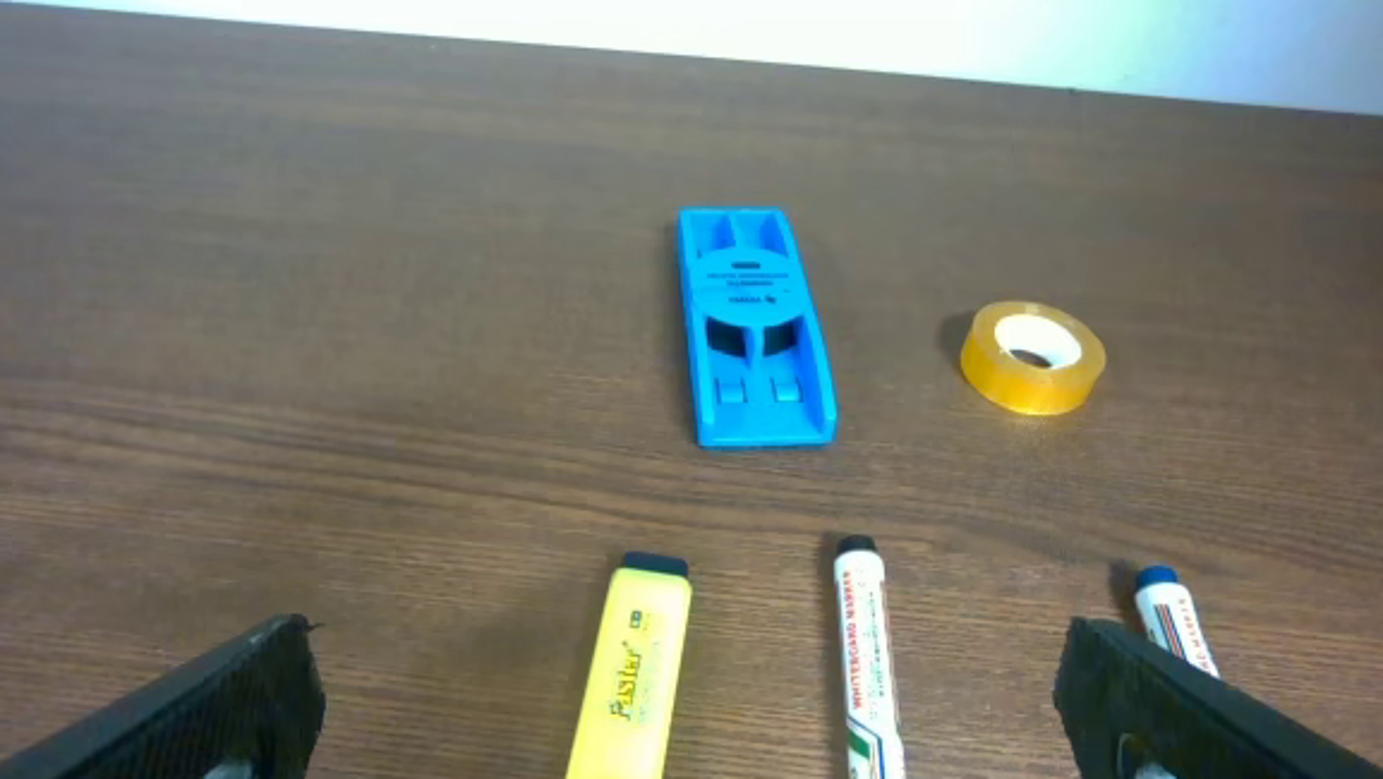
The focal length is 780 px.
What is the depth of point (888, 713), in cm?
22.0
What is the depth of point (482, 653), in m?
0.240
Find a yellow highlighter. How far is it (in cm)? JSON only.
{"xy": [636, 665], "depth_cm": 22.6}
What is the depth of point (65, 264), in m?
0.367
